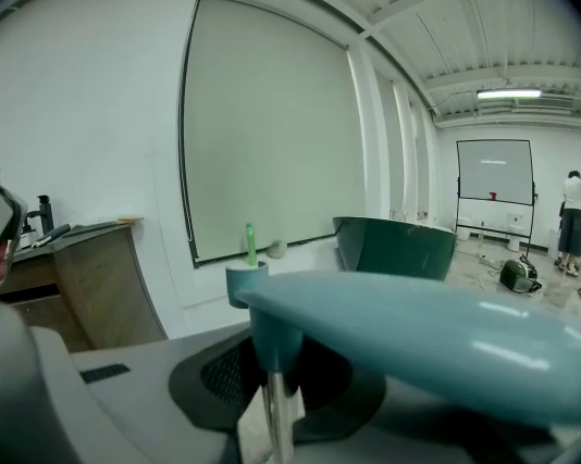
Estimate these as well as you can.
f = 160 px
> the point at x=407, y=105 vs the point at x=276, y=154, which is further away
the point at x=407, y=105
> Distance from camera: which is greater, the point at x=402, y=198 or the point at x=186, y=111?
the point at x=402, y=198
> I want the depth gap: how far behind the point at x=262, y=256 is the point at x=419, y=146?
about 1.239 metres
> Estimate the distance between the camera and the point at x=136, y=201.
about 0.507 metres
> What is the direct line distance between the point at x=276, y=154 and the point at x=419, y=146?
about 2.798 metres
